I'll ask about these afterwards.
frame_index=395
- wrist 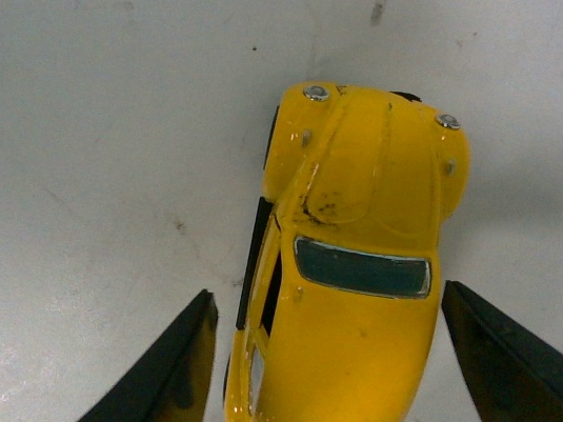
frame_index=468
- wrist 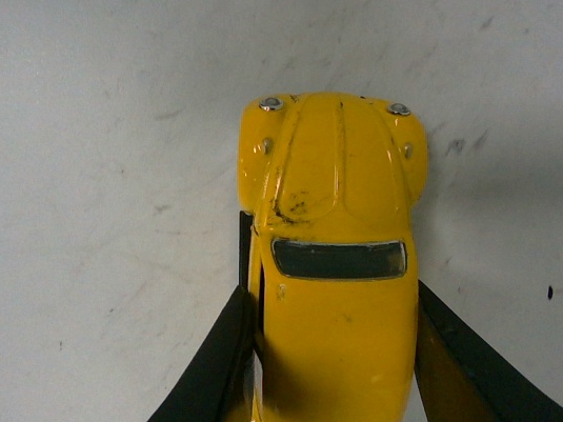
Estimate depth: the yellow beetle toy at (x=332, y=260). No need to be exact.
Around 9 cm
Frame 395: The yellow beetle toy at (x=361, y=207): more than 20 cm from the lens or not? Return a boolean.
False
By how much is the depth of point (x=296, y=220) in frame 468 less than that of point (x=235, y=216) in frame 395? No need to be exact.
3 cm
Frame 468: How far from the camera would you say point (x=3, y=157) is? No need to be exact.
Around 11 cm
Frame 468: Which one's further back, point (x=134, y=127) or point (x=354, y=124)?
Point (x=134, y=127)
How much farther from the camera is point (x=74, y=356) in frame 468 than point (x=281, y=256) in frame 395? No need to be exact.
4 cm
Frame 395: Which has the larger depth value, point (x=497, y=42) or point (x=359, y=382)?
Point (x=497, y=42)
